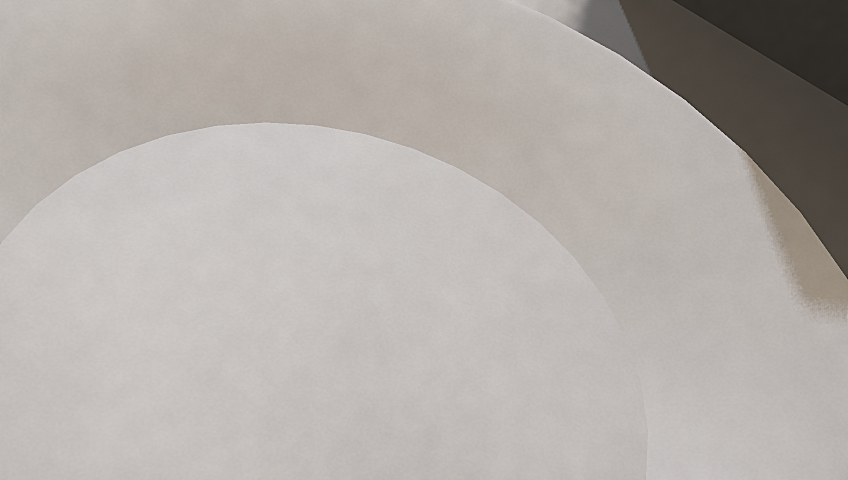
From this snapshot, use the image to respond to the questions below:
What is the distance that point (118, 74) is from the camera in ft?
0.91

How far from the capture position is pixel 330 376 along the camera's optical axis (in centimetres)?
24.1

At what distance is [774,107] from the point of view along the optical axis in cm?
35.1

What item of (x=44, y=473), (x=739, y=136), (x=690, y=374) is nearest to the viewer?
(x=44, y=473)

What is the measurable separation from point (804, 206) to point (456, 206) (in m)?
0.11

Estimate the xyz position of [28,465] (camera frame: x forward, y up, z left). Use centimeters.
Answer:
(21.2, -4.2, 7.3)

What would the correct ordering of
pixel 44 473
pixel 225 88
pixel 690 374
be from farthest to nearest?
pixel 225 88, pixel 690 374, pixel 44 473

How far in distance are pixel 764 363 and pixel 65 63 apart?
0.584 feet

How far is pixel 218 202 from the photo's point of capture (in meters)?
0.27

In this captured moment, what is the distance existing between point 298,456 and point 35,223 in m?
0.08

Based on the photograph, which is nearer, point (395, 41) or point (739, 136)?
point (395, 41)

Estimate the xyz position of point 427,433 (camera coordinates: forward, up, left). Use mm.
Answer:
(237, -40, -1)

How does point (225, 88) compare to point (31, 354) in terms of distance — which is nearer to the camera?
point (31, 354)

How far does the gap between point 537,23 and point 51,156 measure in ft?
0.44

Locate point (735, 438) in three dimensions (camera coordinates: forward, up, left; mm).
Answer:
(248, -43, -68)

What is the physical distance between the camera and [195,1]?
294 mm

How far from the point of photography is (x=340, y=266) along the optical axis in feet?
0.86

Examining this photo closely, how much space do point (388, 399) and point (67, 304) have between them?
2.74 inches

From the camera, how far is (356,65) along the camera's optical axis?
0.30 meters

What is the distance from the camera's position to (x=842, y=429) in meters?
0.25

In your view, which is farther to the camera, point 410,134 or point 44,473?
point 410,134

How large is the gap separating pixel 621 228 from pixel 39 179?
13.9 centimetres

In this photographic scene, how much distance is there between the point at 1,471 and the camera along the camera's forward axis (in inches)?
8.26
